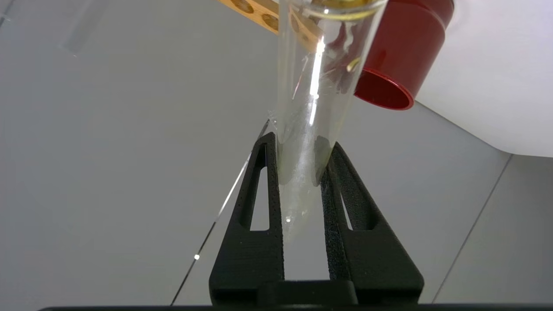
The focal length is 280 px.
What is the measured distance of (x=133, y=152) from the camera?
431mm

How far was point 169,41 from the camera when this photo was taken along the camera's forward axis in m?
0.42

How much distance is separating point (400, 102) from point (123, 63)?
38.4 cm

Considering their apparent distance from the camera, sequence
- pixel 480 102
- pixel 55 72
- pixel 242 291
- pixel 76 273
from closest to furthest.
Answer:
pixel 242 291
pixel 480 102
pixel 55 72
pixel 76 273

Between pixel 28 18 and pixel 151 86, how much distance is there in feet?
0.62

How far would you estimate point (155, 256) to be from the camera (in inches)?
17.82

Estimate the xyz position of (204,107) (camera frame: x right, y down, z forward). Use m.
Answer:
(-0.110, -0.073, 0.434)

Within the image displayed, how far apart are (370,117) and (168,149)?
0.33 metres

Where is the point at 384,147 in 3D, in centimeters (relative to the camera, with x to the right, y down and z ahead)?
(18.2, -1.3, 47.4)

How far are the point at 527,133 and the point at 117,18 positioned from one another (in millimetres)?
603

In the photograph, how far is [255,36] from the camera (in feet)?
1.41

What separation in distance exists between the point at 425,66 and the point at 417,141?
0.27 meters

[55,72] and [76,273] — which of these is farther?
[76,273]

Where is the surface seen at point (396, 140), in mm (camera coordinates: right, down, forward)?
(202, -26, 476)

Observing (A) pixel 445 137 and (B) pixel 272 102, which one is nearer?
(B) pixel 272 102

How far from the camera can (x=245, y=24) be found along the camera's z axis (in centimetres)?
42.7

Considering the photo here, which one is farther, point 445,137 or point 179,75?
point 445,137

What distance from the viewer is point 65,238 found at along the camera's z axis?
436 mm

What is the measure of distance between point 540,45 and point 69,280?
657 mm

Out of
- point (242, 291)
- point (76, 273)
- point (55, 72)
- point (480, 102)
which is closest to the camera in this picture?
point (242, 291)

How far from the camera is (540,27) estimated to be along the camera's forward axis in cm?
22.1

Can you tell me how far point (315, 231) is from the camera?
0.47 m

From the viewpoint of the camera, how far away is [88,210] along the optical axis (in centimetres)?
43.4
